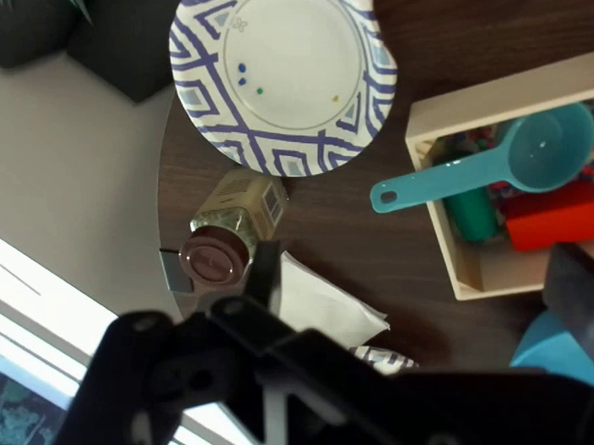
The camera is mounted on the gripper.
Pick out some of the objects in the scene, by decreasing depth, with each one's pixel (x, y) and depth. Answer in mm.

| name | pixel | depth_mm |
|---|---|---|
| white napkin | [308, 300] | 446 |
| green cylinder | [472, 213] | 343 |
| spice jar | [246, 208] | 335 |

